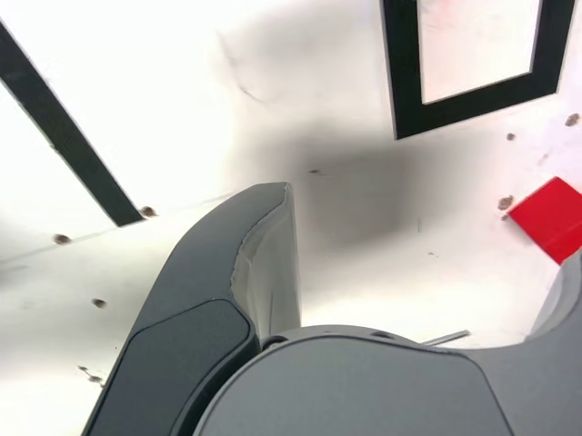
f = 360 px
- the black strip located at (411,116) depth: 20.9 centimeters
